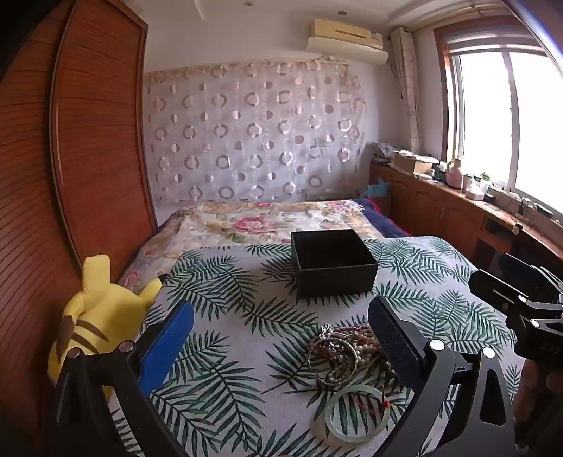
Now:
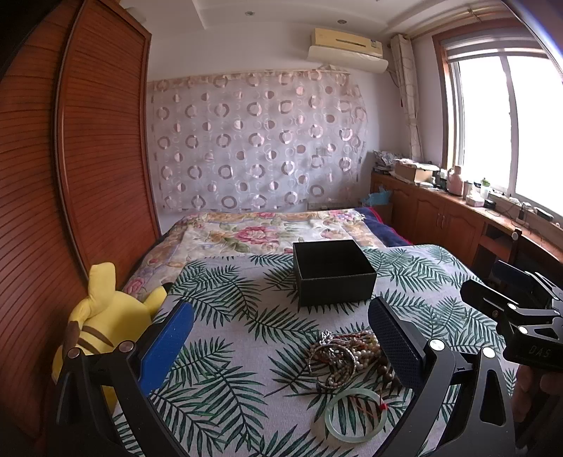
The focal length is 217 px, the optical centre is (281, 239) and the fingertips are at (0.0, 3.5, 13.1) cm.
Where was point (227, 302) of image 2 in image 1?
[223, 294]
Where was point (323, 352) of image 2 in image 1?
[323, 347]
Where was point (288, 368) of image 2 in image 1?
[286, 363]
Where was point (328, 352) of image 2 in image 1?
[328, 347]
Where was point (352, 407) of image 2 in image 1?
[354, 405]
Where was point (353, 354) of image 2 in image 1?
[354, 348]
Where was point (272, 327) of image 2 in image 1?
[269, 320]
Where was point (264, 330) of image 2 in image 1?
[261, 323]
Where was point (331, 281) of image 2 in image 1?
[331, 271]
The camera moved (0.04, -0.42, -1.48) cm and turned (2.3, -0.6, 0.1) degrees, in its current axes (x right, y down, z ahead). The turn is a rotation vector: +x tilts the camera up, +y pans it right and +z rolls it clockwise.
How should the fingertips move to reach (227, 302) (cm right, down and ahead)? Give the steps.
In image 1: (223, 294)
Lens distortion: small
Without the rotation = (223, 294) rotated by (-2.3, 0.6, -0.1) degrees = (225, 303)
Parallax in x = 225 - 227 = -2 px, too small to triangulate
Depth by eye ≈ 35.6 cm
Right of the camera ≈ -9.3 cm
Down from the camera ≈ 11.0 cm
From the fingertips = (right, down, depth) - fingertips = (-9.3, 11.0, 35.6) - (0.0, 3.5, 13.1) = (-9.3, 7.5, 22.5) cm
Between the fingers? no
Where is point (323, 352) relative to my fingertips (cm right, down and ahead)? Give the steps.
In image 1: (323, 347)
Lens distortion: too large to triangulate
Depth by eye ≈ 24.3 cm
Right of the camera ≈ 5.4 cm
Down from the camera ≈ 14.3 cm
From the fingertips = (right, down, depth) - fingertips = (5.4, 14.3, 24.3) - (0.0, 3.5, 13.1) = (5.4, 10.8, 11.2) cm
Between the fingers? no
